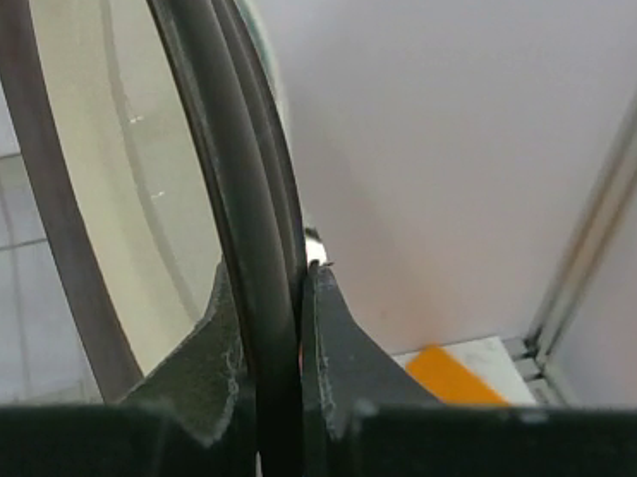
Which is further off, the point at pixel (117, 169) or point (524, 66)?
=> point (524, 66)
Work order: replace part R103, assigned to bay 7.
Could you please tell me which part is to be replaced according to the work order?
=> Part R103
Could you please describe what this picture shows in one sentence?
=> Dark gripper fingers are next to a large curved object with a dark rim and a pale inside, with pale walls and a flat orange item on a white surface behind.
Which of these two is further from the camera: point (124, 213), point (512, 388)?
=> point (512, 388)
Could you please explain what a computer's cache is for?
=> A cache keeps frequently used data close at hand so that it can be accessed more quickly.
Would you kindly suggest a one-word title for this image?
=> Closeup
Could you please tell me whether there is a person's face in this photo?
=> No, there isn't.
